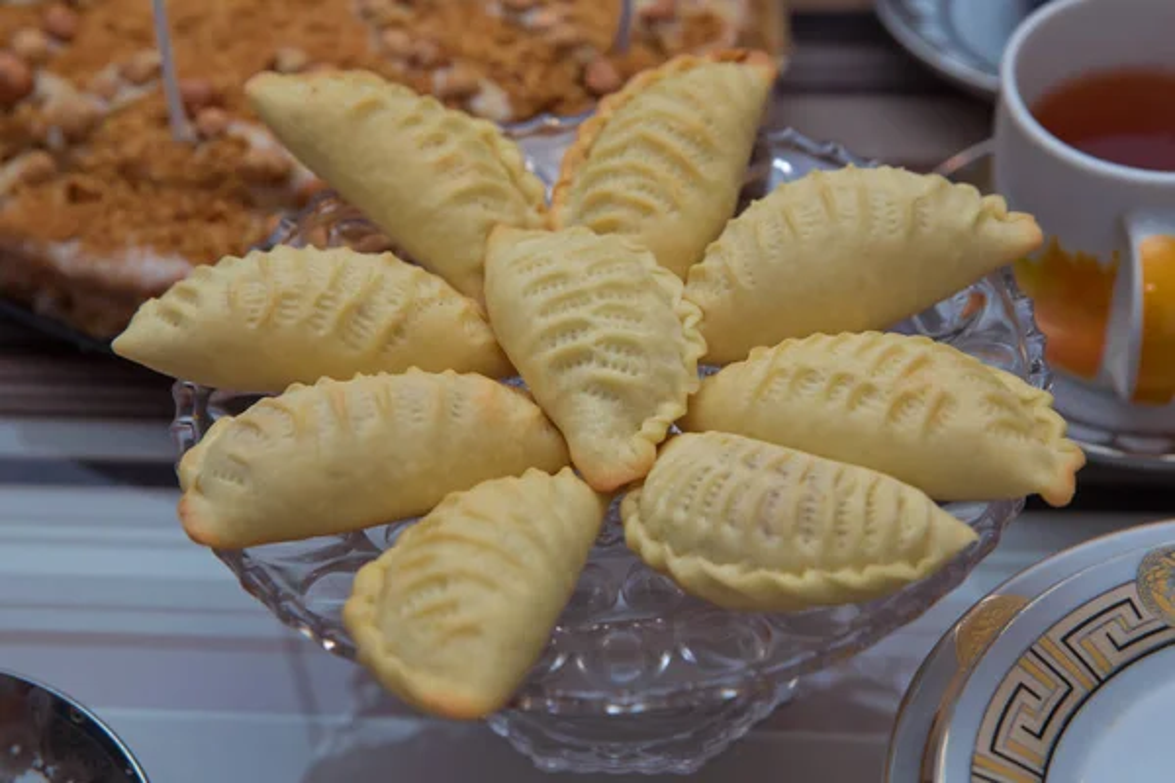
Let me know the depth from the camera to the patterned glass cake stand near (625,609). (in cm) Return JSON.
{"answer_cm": 49.2}
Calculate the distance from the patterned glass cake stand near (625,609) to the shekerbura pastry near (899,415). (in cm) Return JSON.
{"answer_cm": 8.1}
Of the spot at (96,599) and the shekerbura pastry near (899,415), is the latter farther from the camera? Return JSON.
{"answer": false}
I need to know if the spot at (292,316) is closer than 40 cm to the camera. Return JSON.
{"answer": false}
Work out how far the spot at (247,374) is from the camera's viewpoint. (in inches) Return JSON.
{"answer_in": 20.2}
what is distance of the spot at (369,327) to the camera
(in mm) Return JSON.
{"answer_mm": 508}
